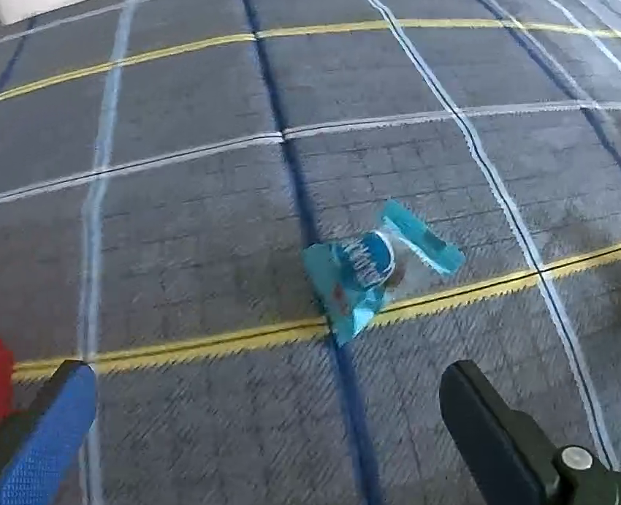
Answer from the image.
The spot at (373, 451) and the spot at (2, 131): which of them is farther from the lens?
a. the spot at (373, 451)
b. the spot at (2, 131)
b
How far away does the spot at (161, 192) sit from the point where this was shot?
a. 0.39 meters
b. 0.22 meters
b
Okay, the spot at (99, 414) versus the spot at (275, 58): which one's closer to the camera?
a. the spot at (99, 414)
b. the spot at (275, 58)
a
